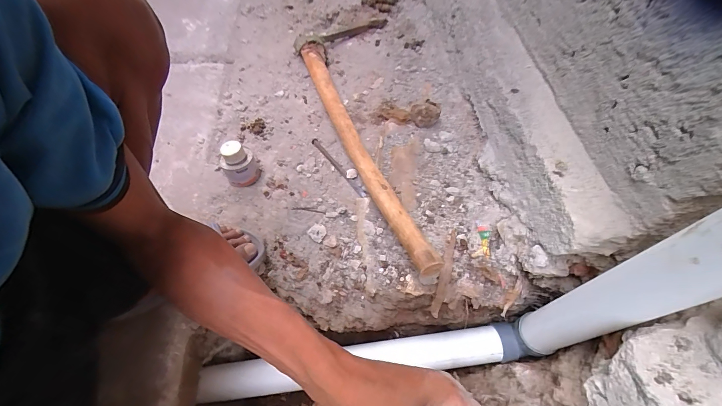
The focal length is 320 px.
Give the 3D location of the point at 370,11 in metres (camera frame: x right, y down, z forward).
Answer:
(0.030, -0.612, 1.020)

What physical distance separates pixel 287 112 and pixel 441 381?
705 millimetres

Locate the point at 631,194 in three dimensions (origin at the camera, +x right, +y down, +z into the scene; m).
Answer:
(0.323, -0.010, 0.380)

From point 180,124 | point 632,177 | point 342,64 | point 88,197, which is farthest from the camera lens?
point 342,64

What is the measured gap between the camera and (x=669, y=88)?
1.096 ft

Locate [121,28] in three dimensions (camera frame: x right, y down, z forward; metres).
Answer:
(-0.189, -0.137, 0.252)

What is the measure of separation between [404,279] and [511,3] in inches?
22.44

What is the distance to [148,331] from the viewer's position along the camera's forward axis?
19.14 inches

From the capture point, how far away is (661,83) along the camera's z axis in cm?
34.2

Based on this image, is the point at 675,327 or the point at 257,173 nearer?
the point at 675,327

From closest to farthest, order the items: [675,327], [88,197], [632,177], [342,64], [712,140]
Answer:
1. [88,197]
2. [712,140]
3. [675,327]
4. [632,177]
5. [342,64]

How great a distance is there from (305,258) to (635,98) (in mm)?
521

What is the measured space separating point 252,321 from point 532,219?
0.417 m

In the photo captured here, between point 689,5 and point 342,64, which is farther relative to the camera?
point 342,64

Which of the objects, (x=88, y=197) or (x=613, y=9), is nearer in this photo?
(x=88, y=197)

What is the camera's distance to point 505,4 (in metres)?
0.635

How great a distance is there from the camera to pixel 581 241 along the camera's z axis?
406mm

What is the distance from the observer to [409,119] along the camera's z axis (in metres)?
0.677

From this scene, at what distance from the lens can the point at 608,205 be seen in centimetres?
40.3

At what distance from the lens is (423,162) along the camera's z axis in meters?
0.638

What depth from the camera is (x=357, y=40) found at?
919mm

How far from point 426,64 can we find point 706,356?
71.0 centimetres

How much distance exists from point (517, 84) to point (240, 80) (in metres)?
0.699
